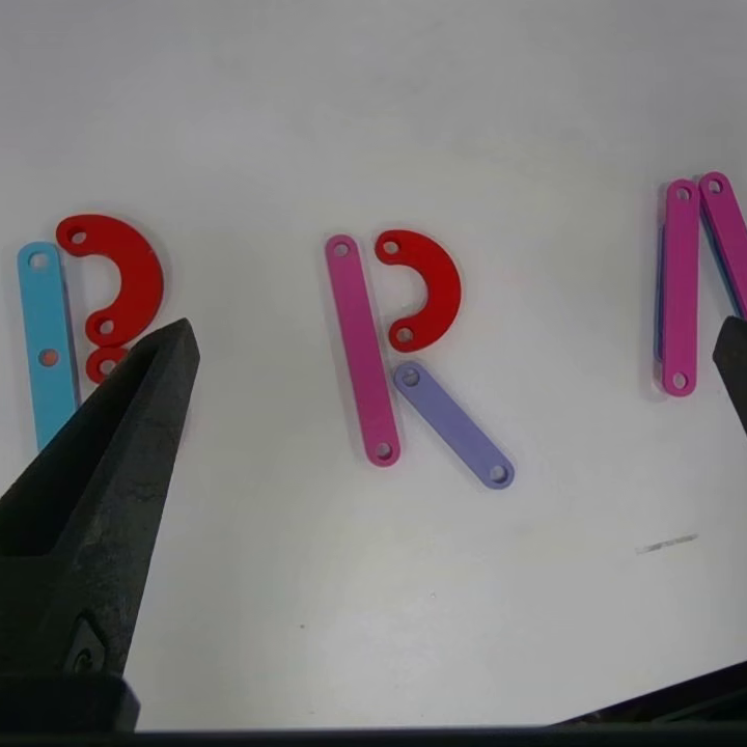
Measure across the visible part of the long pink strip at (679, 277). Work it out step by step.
Actual span ≈ 13.1 cm
Opposite edges: (678, 395), (681, 180)
Span in the image = √((681 - 678)² + (395 - 180)²) = 215 px
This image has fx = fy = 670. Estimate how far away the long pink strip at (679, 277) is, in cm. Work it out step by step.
Distance = focal length × actual span / span in the image = 670 × 13.1 / 215 = 40.8 cm
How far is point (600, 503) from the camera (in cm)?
37.5
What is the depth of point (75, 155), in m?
0.363
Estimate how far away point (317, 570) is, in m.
0.350
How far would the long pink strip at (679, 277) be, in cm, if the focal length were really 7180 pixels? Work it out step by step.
Distance = focal length × actual span / span in the image = 7180 × 13.1 / 215 = 437.5 cm
